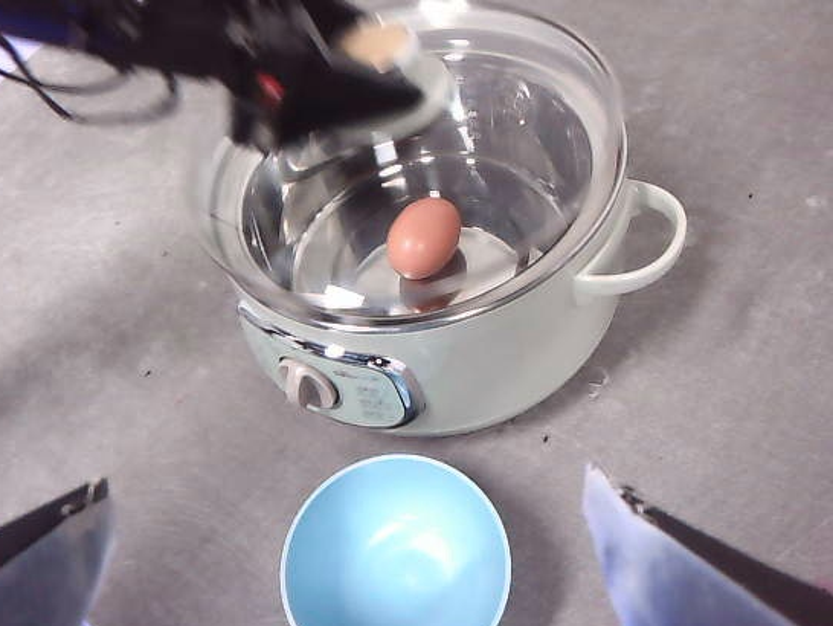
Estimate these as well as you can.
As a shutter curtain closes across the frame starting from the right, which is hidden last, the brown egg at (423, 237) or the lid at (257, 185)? The lid.
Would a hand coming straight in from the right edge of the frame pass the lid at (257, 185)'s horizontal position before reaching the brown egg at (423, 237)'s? No.
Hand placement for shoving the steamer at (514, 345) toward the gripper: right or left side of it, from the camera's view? Right.
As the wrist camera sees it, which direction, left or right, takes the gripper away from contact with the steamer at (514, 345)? Left.
